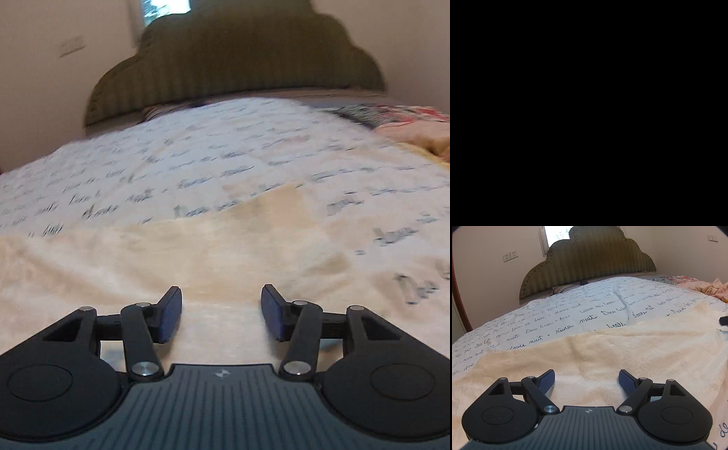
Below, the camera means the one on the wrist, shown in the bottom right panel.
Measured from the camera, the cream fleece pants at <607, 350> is 19.8 centimeters away.
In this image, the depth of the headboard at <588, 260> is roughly 133.6 centimeters.
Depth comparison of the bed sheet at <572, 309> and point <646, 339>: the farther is the bed sheet at <572, 309>.
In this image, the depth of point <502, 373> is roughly 18.7 centimeters.
